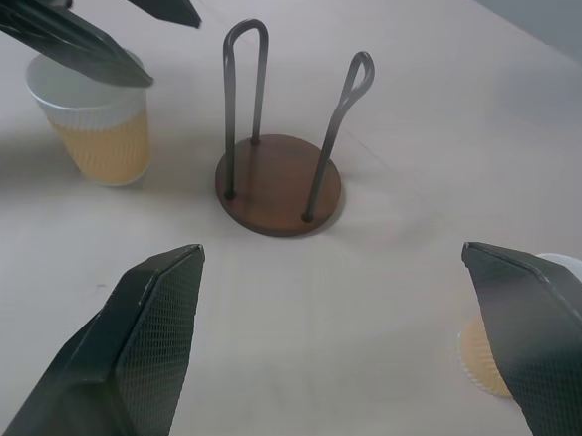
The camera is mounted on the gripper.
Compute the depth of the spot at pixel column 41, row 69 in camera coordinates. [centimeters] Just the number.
25
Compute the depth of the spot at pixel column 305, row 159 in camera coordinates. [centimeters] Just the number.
35
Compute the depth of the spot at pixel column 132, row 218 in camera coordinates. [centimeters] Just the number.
30
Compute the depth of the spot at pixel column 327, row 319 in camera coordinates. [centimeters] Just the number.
28
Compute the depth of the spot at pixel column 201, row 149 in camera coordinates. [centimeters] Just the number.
35
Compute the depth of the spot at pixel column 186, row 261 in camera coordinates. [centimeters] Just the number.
9
